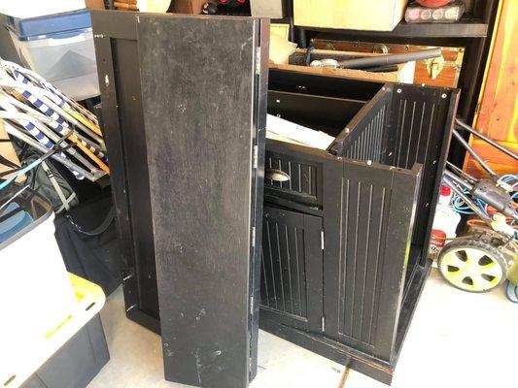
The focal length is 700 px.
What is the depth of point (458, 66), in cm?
313.4
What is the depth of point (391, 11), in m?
2.946
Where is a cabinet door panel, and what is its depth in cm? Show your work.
Pixel: (366, 252)
Edges: (361, 349), (370, 167)
Apparent size = sqrt((370 - 361)^2 + (349 - 167)^2) = 182 px
True size: about 58.8 cm
Depth = focal length * true size / apparent size = 700 * 58.8 / 182 = 226.2 cm
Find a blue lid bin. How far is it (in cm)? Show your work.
Pixel: (58, 50)
Edges: (9, 16), (98, 87)
Apparent size = sqrt((98 - 9)^2 + (87 - 16)^2) = 114 px
True size: about 47.6 cm
Depth = focal length * true size / apparent size = 700 * 47.6 / 114 = 292.3 cm
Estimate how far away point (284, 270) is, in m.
2.422
